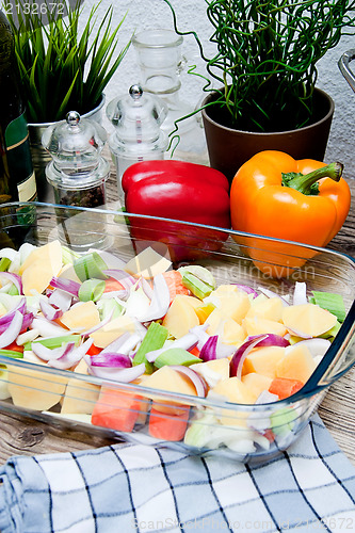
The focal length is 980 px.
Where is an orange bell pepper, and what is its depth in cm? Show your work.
Location: (287, 208)
Opposite edges: (246, 252), (332, 163)
Apparent size = sqrt((332 - 246)^2 + (252 - 163)^2) = 124 px
Real size: about 9.9 cm
Depth = focal length * real size / apparent size = 980 * 9.9 / 124 = 78.2 cm
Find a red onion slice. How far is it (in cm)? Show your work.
Location: (117, 372)
Opposite edges: (89, 371), (143, 373)
Apparent size = sqrt((143 - 89)^2 + (373 - 371)^2) = 54 px
Real size: about 3.7 cm
Depth = focal length * real size / apparent size = 980 * 3.7 / 54 = 67.1 cm
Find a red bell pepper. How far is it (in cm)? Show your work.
Location: (178, 205)
Opposite edges: (123, 176), (227, 236)
Apparent size = sqrt((227 - 123)^2 + (236 - 176)^2) = 120 px
Real size: about 10.1 cm
Depth = focal length * real size / apparent size = 980 * 10.1 / 120 = 82.5 cm
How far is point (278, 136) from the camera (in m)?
0.81
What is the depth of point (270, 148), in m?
0.82
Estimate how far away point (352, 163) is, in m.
1.02
